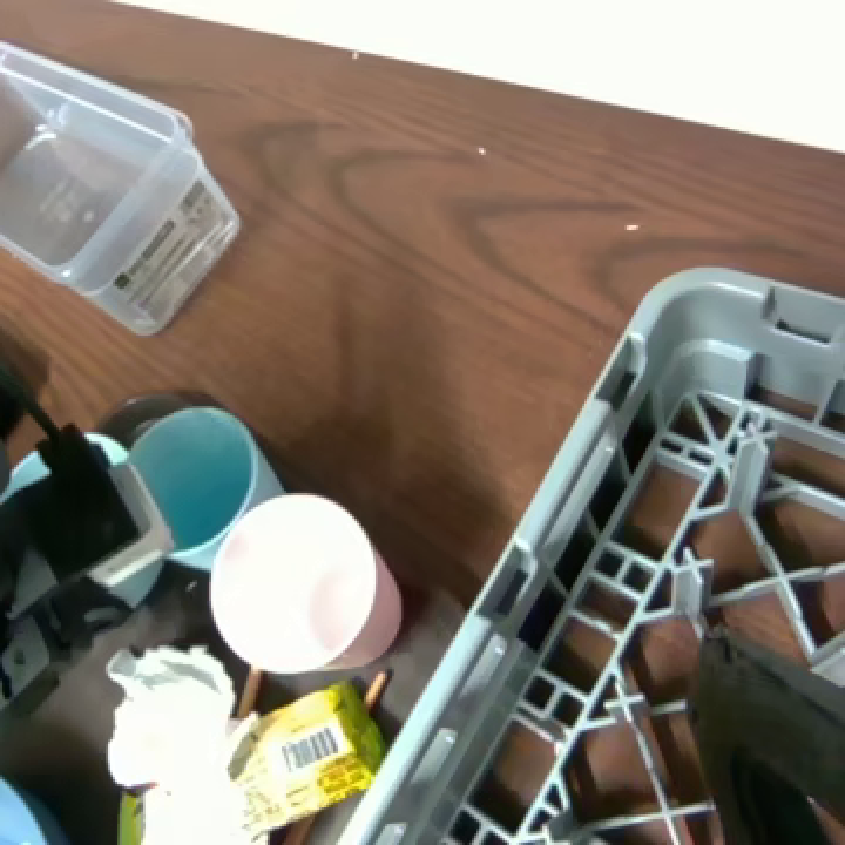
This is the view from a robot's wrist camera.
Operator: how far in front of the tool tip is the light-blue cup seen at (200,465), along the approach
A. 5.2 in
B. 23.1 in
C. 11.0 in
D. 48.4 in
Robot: C.
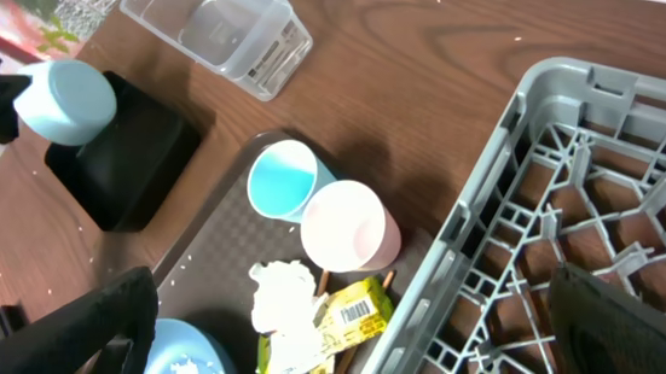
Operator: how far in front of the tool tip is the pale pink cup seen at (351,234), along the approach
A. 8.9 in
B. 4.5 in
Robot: A.
